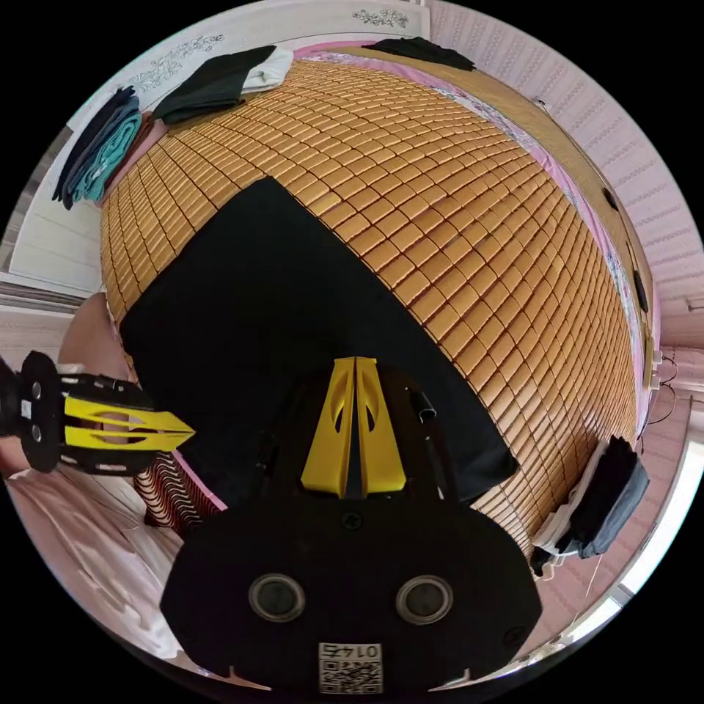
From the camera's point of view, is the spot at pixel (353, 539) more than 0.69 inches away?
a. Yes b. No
a
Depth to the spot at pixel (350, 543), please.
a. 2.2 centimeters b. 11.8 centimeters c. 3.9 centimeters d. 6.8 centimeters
c
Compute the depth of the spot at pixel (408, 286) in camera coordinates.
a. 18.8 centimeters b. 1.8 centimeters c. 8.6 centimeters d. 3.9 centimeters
a
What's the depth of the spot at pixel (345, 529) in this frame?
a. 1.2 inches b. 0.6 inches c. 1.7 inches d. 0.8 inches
c
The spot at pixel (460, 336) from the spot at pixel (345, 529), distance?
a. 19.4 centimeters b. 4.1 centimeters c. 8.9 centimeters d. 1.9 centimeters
a
